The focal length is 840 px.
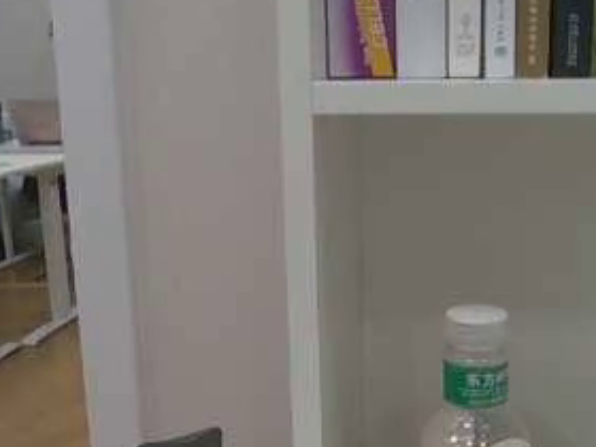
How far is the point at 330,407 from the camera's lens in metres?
0.549

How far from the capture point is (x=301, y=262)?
0.486m

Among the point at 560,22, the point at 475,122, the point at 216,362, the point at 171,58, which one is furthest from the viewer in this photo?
the point at 216,362

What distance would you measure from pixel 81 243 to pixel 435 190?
0.319 meters

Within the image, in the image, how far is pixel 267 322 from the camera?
0.762 meters

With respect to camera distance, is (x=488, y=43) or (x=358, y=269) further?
(x=358, y=269)

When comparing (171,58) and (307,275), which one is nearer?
(307,275)

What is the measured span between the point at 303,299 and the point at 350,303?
0.532 ft

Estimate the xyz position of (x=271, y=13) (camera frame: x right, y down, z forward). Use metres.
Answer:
(-0.021, -0.174, 0.706)

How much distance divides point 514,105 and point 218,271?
1.259 feet

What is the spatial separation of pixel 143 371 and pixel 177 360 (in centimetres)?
3.3

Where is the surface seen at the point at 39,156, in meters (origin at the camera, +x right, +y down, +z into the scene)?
(-1.118, -0.290, 3.770)

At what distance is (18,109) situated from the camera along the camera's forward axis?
4670 mm

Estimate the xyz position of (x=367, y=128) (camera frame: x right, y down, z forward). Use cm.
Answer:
(5.9, -7.9, 70.1)

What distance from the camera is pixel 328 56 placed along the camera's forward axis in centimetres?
52.1

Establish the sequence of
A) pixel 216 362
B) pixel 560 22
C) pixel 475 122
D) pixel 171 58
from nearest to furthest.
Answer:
pixel 560 22, pixel 475 122, pixel 171 58, pixel 216 362

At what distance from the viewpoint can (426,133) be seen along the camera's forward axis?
696 millimetres

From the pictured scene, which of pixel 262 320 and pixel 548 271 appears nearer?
pixel 548 271

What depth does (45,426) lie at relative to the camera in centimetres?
268.6

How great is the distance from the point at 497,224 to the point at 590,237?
8.0 cm

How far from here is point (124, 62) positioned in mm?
740

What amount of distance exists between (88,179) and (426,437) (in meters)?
0.394

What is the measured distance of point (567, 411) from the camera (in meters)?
0.720
